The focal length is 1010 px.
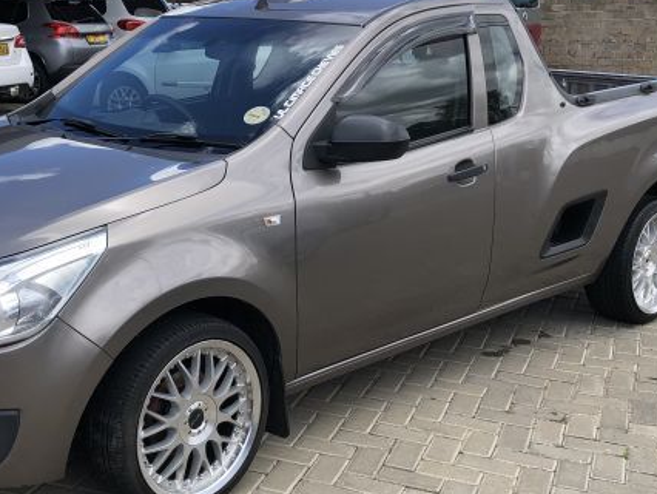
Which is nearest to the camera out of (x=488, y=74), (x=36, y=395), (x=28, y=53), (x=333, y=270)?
(x=36, y=395)

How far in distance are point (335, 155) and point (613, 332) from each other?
240cm

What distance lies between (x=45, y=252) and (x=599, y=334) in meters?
3.26

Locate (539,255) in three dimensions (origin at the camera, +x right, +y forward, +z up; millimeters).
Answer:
(936, 4617, -36)

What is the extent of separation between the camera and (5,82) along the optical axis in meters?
11.7

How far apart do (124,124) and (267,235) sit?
0.93 m

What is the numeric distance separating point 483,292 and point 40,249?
2.09m

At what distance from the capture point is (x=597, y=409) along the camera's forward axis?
4.38m

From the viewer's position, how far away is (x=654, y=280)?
550 cm

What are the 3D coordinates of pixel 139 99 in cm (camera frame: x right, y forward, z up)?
(-78, 411, 61)

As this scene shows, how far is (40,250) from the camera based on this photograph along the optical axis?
294 centimetres

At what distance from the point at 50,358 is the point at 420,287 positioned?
1.64 m

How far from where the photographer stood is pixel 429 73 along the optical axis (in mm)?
4181

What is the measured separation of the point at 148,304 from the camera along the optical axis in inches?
119

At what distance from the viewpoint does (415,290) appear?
400 centimetres

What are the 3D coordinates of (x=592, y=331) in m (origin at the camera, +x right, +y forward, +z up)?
(1.35, 5.34, -0.43)

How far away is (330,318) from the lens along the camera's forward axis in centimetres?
367

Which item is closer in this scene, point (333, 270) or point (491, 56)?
point (333, 270)

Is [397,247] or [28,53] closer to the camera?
[397,247]

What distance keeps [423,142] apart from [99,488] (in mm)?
1815

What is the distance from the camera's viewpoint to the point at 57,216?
120 inches

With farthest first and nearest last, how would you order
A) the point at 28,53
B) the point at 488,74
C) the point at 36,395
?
the point at 28,53, the point at 488,74, the point at 36,395

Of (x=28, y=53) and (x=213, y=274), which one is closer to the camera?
(x=213, y=274)
